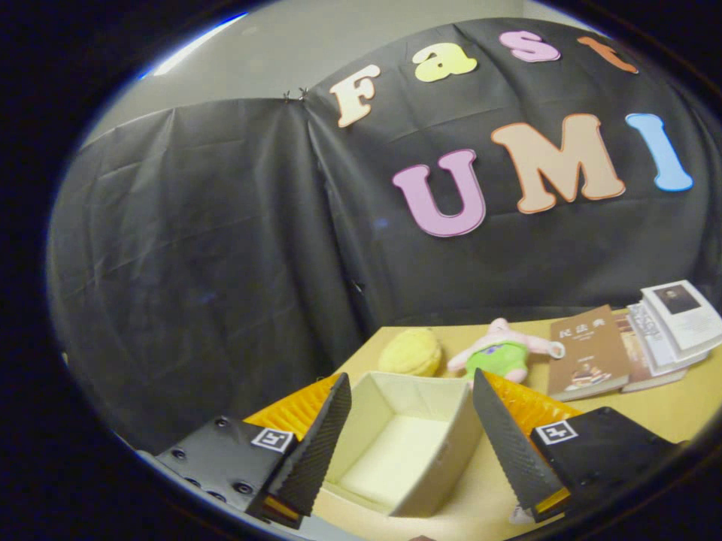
1. Who's closer to the camera, the yellow plush near column 411, row 352 or the brown book near column 590, row 352?
The brown book is the nearer one.
2. Could you estimate how far the storage box near column 399, row 444 is from the camera?
34.5 cm from the camera.
3. Which of the spot at column 287, row 243 and the spot at column 373, row 450 is at the front, depth-wise?
The spot at column 373, row 450 is closest.
4. Figure out whether the spot at column 447, row 400 or the spot at column 295, row 350 is nearer the camera.
The spot at column 447, row 400 is closer to the camera.
5. What's the range from the camera to the spot at column 508, row 140?
Looks like 54.9 cm.
6. Does the spot at column 550, row 274 sit beyond the 200 cm mark from the camera? Write 1 for yes and 0 for no.
0
